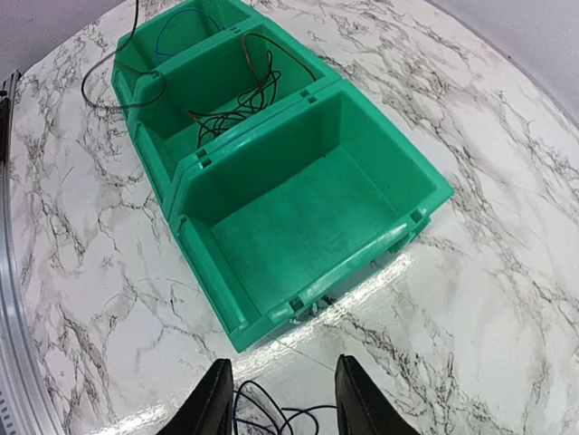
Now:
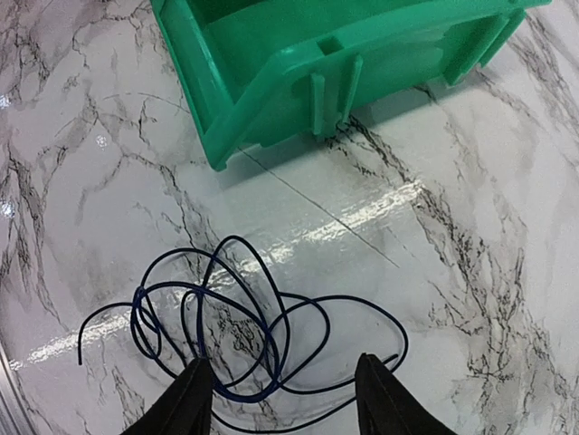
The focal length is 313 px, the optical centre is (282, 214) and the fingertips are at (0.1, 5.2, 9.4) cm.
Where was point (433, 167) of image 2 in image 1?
[376, 313]
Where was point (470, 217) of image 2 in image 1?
[407, 342]
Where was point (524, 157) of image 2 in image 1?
[449, 284]
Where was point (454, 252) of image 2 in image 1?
[397, 367]
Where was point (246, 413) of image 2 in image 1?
out of view
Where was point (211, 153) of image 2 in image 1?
[237, 346]
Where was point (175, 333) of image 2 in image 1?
out of view
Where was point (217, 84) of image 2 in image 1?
[235, 308]
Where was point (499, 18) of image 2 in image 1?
[409, 234]
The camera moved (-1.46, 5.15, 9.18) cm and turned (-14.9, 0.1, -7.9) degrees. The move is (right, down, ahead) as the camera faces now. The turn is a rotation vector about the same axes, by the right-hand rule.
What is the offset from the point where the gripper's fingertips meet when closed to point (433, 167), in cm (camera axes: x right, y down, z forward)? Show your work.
In image 1: (376, 313)
Lens distortion: too large to triangulate
Depth by eye ≈ 15.5 cm
Right of the camera ≈ 8.3 cm
Down from the camera ≈ -2.6 cm
Offset = (right, down, depth) - fingertips = (8.3, -2.6, 15.5) - (0.1, 5.2, 9.4) = (8.2, -7.8, 6.1) cm
If I closed now, would that point be between the fingertips? no
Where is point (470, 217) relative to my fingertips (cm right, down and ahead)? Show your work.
In image 1: (407, 342)
Lens distortion: too large to triangulate
Depth by eye ≈ 14.9 cm
Right of the camera ≈ 10.3 cm
Down from the camera ≈ 0.2 cm
Offset = (right, down, depth) - fingertips = (10.3, 0.2, 14.9) - (0.1, 5.2, 9.4) = (10.2, -5.0, 5.5) cm
If I closed now, would that point be between the fingertips? no
